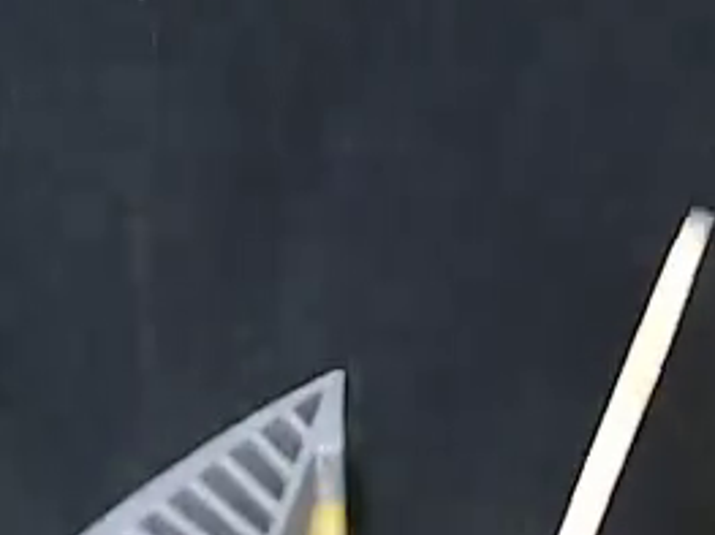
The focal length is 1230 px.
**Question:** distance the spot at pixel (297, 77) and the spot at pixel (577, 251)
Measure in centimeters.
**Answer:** 5.2 cm.

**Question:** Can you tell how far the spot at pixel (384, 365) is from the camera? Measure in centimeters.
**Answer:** 19.8 cm.

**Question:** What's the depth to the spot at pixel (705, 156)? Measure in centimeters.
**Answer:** 19.3 cm.

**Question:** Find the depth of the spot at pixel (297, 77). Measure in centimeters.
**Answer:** 19.3 cm.

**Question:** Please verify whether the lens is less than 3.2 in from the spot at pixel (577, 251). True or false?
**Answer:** False.

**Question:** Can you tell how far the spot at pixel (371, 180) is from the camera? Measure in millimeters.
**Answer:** 195 mm.

